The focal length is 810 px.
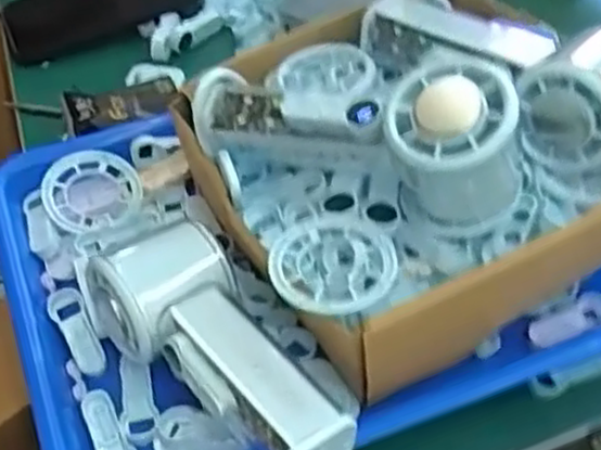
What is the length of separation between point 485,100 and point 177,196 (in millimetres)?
214

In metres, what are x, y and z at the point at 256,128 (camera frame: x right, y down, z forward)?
(-0.022, -0.048, 0.405)

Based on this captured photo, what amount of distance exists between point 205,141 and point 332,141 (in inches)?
2.79

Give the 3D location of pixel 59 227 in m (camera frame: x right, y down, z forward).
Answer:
(-0.141, 0.001, 0.473)

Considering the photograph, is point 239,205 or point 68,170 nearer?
point 239,205

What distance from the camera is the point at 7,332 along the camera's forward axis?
2.358 feet

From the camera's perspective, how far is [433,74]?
0.364 m

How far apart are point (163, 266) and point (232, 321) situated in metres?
0.047

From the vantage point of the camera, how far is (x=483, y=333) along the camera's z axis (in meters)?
0.405

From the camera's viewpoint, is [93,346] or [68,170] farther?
[68,170]

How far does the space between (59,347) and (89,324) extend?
0.020 meters

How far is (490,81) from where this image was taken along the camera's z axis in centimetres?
35.1

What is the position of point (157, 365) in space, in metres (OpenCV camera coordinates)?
(-0.071, 0.070, 0.400)

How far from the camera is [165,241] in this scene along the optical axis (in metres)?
0.412

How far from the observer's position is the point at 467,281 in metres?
0.354

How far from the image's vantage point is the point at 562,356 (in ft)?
1.312

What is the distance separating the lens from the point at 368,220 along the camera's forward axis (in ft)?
1.296

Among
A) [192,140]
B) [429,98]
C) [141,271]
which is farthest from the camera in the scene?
[192,140]

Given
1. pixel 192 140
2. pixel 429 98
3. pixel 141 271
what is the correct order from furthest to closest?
1. pixel 192 140
2. pixel 141 271
3. pixel 429 98

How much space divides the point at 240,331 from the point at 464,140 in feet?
0.444

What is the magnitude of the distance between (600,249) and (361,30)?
7.00 inches

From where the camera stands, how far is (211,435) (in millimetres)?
387
